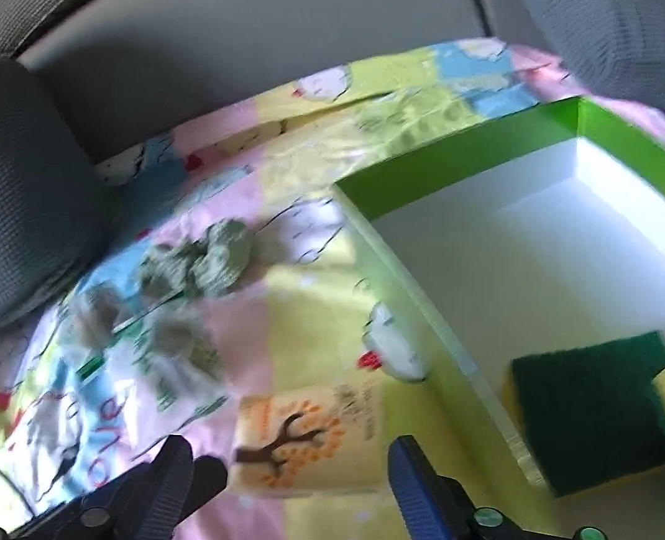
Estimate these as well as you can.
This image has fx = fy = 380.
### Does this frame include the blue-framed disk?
nope

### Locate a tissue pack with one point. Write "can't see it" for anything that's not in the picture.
(308, 440)

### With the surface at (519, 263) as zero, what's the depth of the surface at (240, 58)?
~9.6 in

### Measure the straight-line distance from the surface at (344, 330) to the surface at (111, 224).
~14.5 in

